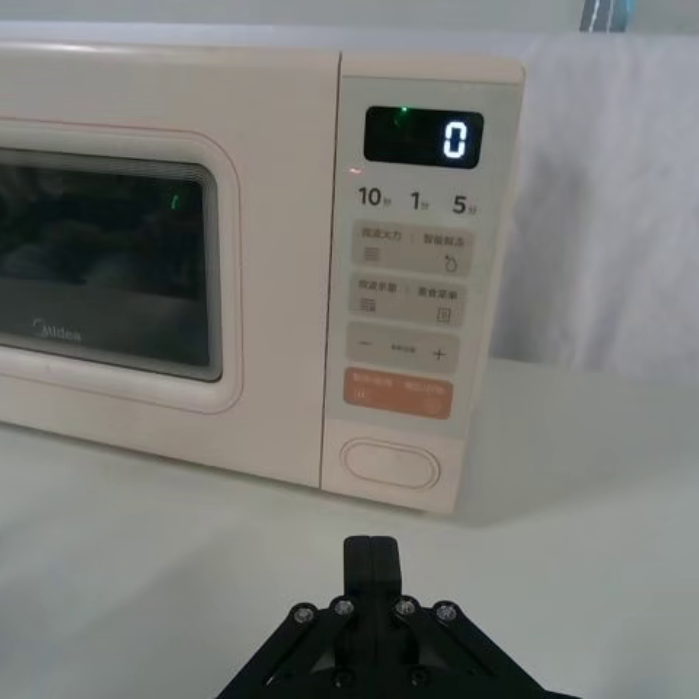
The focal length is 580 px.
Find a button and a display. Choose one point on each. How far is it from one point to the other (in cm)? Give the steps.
Button: at (408, 466), depth ≈ 32.8 cm
Display: at (402, 134), depth ≈ 26.0 cm
Offset across the image ≈ 16.4 cm
Depth offset = 32.8 − 26.0 = 6.8 cm
Total distance = √(offset across the image² + depth offset²) = √(16.4² + 6.8²) = 17.8 cm
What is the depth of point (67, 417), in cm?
38.3
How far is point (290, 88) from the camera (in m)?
0.264
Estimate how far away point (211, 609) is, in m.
0.282
